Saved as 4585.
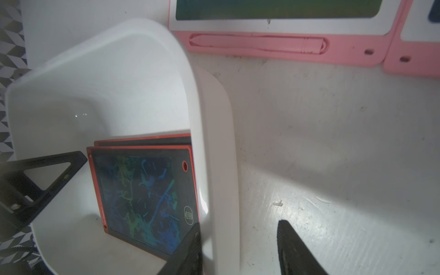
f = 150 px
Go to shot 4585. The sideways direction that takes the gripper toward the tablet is left.
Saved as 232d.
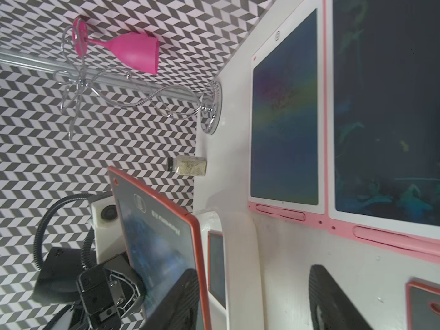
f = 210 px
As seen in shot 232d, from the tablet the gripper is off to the left.
